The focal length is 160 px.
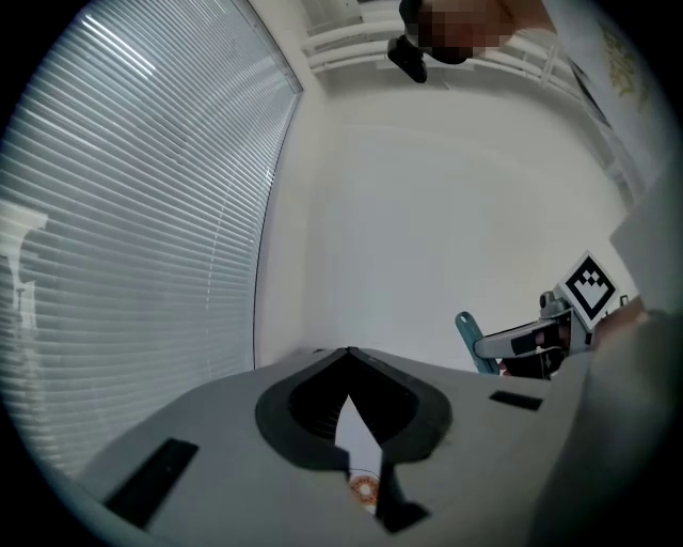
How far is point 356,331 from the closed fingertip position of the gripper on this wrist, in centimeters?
59.7

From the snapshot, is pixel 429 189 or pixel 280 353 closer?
pixel 280 353

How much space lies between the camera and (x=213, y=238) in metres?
0.38

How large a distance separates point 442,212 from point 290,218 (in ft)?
2.23

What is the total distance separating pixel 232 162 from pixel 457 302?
3.167 feet

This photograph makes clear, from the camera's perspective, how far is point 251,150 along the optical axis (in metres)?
0.46

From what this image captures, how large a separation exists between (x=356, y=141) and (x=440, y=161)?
1.618 feet

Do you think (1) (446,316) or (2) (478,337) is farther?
(1) (446,316)

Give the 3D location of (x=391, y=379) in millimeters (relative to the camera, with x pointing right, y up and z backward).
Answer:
(21, -47, -61)

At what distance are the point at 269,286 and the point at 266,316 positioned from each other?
109 millimetres

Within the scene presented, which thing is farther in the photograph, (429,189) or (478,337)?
(429,189)

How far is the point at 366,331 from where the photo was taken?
657 mm

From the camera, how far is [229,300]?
427mm

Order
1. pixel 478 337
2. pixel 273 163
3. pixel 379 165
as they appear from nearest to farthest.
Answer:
pixel 478 337, pixel 273 163, pixel 379 165

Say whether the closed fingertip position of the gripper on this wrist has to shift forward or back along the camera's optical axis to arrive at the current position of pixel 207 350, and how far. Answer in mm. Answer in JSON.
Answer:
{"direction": "forward", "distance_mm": 228}

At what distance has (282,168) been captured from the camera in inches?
23.79

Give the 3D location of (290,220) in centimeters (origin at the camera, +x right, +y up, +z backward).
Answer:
(-23.0, 22.7, -67.6)

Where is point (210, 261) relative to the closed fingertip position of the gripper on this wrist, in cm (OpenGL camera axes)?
(-37.0, 8.3, -26.0)

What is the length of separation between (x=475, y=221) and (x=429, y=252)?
0.27 m

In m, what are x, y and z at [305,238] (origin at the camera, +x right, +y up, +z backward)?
(-0.187, 0.168, -0.794)

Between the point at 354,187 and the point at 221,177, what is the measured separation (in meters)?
0.60

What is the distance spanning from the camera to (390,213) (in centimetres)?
70.0

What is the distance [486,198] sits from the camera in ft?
1.90

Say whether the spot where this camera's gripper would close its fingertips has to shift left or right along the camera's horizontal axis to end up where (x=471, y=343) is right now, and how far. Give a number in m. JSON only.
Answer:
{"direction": "right", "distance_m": 0.165}

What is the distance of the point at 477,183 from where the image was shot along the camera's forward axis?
0.60 meters

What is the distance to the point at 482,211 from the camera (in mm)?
580

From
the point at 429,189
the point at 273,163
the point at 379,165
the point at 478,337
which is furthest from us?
the point at 379,165
